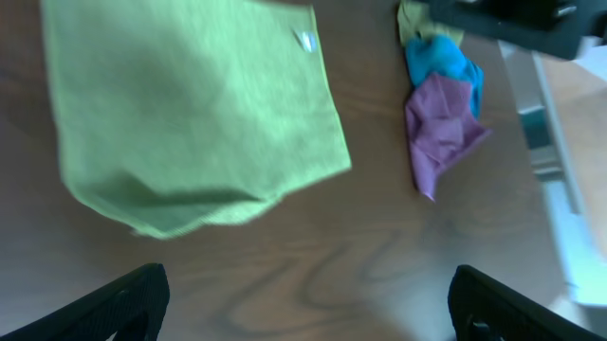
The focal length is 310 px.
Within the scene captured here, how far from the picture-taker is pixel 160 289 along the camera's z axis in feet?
0.305

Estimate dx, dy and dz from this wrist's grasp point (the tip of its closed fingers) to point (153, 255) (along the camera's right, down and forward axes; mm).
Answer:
(-135, 41, 177)

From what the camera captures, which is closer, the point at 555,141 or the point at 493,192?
the point at 493,192

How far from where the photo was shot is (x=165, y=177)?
0.961ft

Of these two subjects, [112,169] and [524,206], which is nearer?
[112,169]

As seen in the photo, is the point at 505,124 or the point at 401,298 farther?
the point at 505,124

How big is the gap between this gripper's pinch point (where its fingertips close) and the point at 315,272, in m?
0.285

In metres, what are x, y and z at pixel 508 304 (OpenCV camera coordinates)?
(0.046, 0.030, 0.069)

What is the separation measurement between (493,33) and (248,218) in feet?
0.872

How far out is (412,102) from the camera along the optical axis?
0.523 metres

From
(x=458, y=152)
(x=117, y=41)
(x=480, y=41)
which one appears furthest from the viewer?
(x=480, y=41)

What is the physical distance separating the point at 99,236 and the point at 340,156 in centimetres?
29.4

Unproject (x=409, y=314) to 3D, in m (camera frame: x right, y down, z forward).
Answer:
(0.149, 0.206, 0.441)

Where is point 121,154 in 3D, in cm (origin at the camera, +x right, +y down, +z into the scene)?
(-16.5, -1.5, 27.5)

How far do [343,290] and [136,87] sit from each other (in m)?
0.325

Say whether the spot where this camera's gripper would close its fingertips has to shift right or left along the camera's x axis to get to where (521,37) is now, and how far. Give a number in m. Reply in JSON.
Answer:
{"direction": "right", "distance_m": 0.121}

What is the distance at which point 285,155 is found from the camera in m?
0.379

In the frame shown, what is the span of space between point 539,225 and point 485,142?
0.287m

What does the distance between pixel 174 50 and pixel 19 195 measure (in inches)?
7.52

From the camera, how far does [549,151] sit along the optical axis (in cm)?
95.8

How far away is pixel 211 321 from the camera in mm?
289

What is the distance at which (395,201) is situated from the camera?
478 mm

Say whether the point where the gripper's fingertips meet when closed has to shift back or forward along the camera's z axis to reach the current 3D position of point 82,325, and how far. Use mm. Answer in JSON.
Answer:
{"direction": "back", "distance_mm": 34}

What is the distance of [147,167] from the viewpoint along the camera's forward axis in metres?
0.285

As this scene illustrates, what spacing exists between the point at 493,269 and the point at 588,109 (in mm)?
1091

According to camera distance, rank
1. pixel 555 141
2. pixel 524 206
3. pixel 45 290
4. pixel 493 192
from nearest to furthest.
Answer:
pixel 45 290 → pixel 493 192 → pixel 524 206 → pixel 555 141

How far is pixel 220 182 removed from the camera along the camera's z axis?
323 mm
